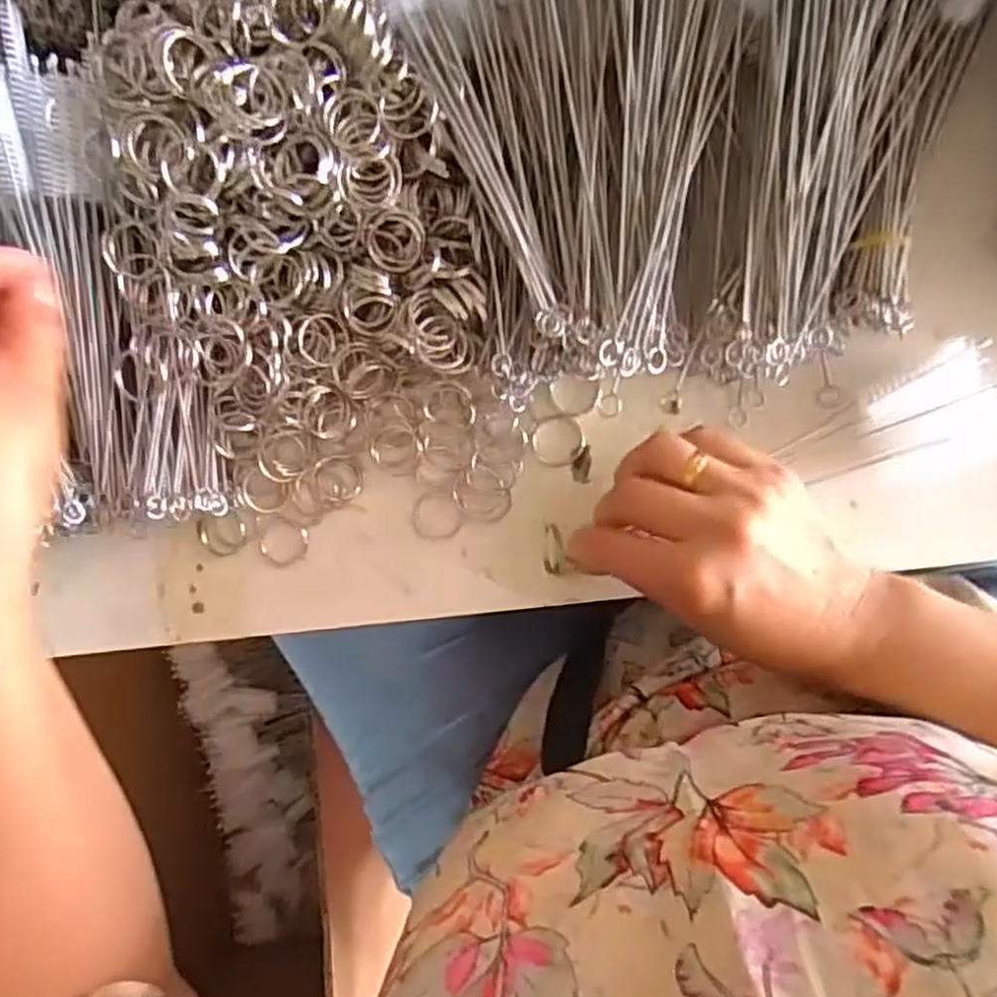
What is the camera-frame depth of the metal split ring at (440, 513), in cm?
37.3
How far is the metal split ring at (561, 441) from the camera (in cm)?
36.6
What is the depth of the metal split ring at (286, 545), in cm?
38.3
